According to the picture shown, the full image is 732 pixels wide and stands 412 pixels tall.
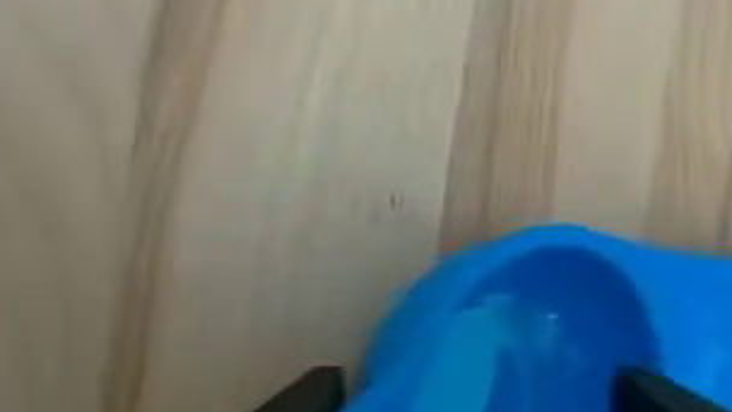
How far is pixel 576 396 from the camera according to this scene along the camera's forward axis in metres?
0.115

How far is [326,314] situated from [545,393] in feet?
0.117

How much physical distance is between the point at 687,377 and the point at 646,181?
0.042 metres

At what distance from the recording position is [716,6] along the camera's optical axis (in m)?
0.153

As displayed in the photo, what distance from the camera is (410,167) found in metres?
0.118

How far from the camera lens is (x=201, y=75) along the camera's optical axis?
0.102 meters

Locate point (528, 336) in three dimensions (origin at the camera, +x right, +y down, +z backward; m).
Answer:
(0.024, 0.020, -0.115)

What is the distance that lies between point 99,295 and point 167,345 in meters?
0.011

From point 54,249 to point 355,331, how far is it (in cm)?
4.2

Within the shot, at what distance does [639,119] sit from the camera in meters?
0.143

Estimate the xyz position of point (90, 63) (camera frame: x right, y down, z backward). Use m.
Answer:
(-0.032, -0.017, -0.096)

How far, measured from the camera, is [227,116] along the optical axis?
0.341ft

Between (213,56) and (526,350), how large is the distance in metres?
0.061

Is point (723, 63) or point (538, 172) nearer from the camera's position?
point (538, 172)

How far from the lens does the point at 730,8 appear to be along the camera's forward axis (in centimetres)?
15.6

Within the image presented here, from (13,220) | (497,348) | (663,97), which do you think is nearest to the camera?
(13,220)

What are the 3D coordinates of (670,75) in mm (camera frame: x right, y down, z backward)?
(58, -24, -147)

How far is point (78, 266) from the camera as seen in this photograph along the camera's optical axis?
0.095 m

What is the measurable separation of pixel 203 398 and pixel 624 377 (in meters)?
0.056

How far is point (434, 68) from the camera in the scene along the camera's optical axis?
12.0cm

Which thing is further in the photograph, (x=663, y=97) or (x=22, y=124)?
(x=663, y=97)

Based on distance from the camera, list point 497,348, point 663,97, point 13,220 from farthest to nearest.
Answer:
1. point 663,97
2. point 497,348
3. point 13,220

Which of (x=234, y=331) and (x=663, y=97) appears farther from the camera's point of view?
(x=663, y=97)
